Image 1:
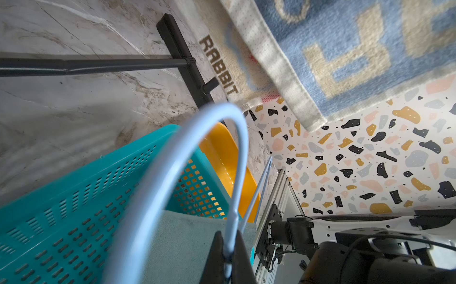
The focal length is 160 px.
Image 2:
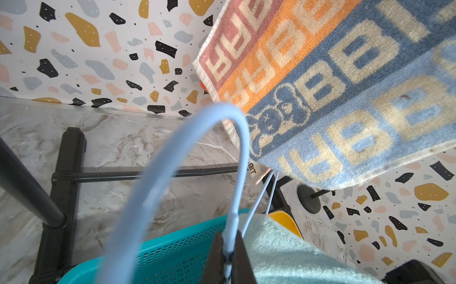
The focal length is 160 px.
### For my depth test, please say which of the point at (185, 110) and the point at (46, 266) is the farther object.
the point at (185, 110)

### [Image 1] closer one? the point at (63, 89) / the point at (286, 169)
the point at (63, 89)

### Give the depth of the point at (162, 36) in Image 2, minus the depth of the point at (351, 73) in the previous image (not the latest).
26.6 cm

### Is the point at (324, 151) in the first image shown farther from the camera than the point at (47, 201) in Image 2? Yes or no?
yes

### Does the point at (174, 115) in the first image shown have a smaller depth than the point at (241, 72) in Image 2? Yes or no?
no

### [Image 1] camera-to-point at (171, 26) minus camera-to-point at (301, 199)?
-38.6 cm

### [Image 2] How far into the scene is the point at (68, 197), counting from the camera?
29.0 cm

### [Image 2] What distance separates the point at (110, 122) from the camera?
44.8 cm

